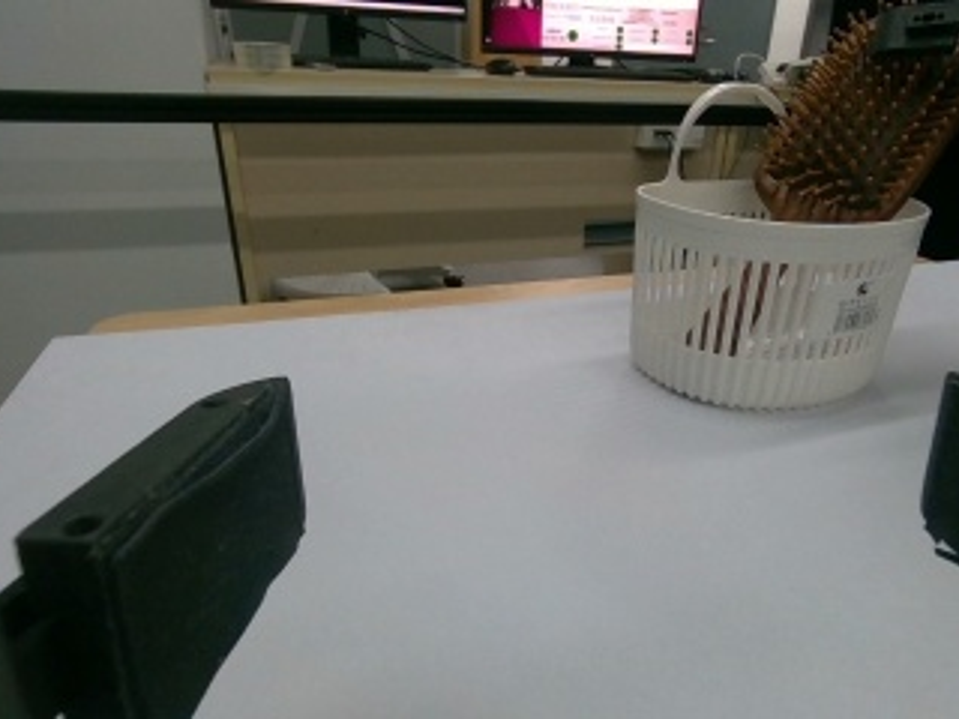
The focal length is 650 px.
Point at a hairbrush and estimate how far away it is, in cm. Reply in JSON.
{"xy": [867, 127], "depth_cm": 33.1}
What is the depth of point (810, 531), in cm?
25.4
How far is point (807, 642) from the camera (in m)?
0.204
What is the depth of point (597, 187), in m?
1.583
